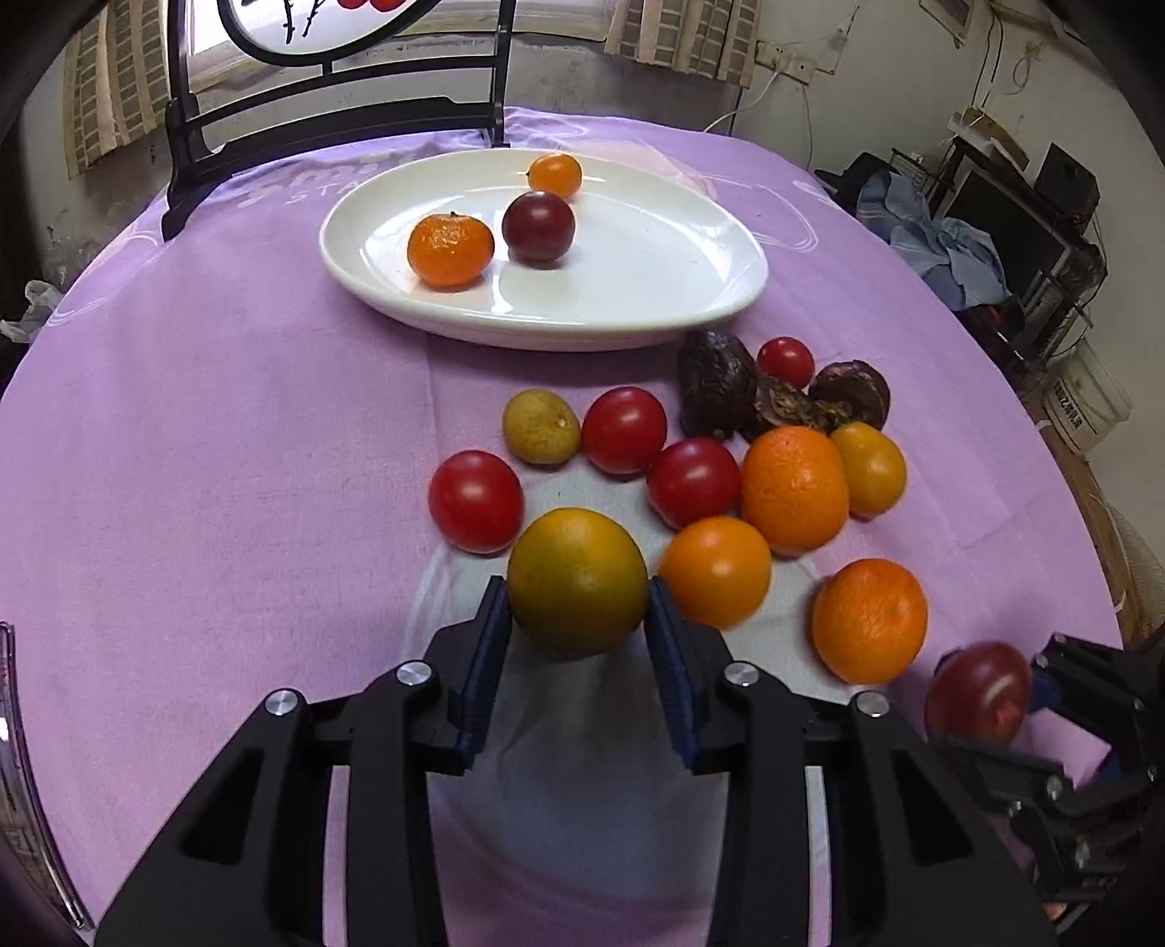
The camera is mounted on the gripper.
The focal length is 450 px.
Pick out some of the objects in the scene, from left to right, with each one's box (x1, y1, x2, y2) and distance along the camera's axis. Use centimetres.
1. white oval plate: [319, 149, 768, 351], 25.0 cm
2. red cherry tomato: [428, 450, 524, 554], 12.7 cm
3. orange cherry tomato: [527, 154, 582, 200], 26.2 cm
4. red cherry tomato: [581, 386, 667, 476], 14.6 cm
5. red cherry tomato: [647, 438, 741, 530], 13.9 cm
6. orange cherry tomato: [657, 516, 772, 630], 11.9 cm
7. dark dried mushroom: [679, 330, 757, 440], 15.8 cm
8. dark dried mushroom: [755, 374, 836, 433], 17.2 cm
9. red cherry tomato: [757, 337, 815, 389], 19.3 cm
10. dark dried mushroom: [808, 361, 890, 430], 17.1 cm

